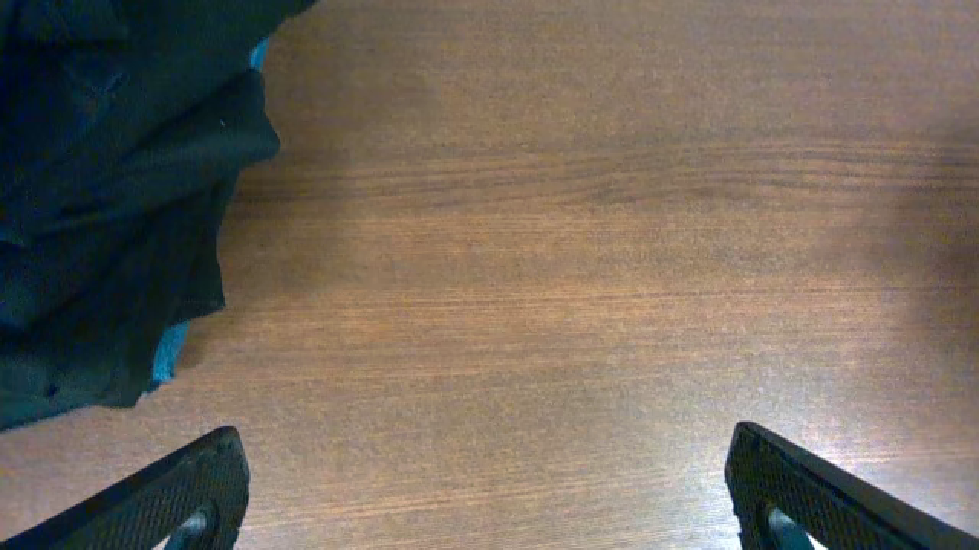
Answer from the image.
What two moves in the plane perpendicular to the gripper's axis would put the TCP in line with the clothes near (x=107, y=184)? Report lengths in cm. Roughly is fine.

left: 14 / up: 2

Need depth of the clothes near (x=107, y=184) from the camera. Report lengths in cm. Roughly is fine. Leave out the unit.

18

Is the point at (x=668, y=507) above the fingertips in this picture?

no

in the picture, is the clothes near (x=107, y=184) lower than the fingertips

no

